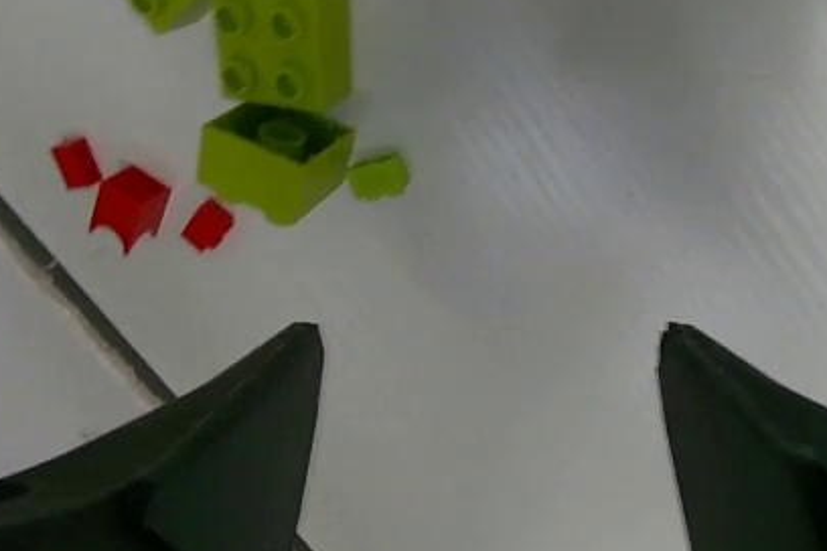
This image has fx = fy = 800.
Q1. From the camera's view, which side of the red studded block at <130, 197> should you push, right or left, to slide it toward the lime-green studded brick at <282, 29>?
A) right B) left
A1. B

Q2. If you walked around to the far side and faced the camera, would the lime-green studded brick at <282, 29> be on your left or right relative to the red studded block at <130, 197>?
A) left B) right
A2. A

